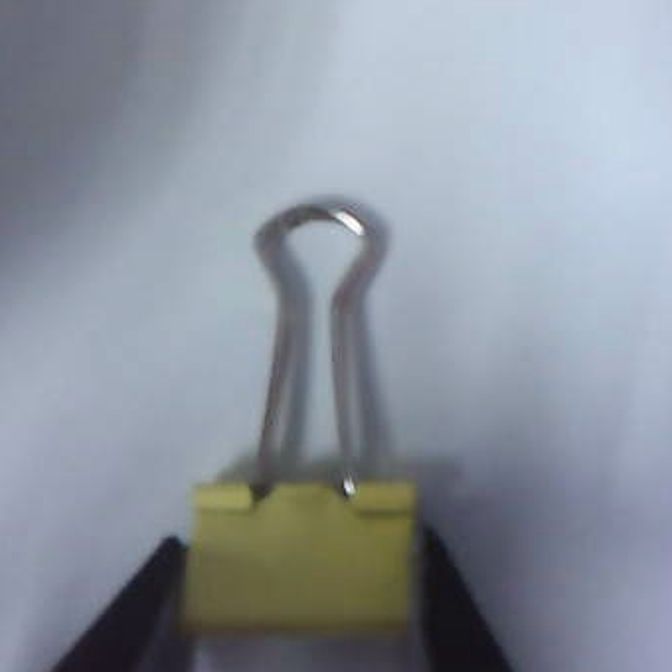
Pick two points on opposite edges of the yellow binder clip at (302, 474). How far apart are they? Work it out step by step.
Physical size ~ 4.4 cm
Edge pixels: (296, 632), (314, 205)
Apparent size = sqrt((314 - 296)**2 + (632 - 205)**2) = 427 px
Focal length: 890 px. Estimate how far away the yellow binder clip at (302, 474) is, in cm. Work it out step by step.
Distance from the camera = focal length * physical size / apparent size = 890 * 4.4 / 427 = 9.2 cm
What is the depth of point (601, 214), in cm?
10.3
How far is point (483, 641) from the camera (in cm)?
7.8
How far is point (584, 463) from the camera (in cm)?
10.0
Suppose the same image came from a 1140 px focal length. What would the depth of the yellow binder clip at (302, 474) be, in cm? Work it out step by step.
Distance from the camera = focal length * physical size / apparent size = 1140 * 4.4 / 427 = 11.7 cm
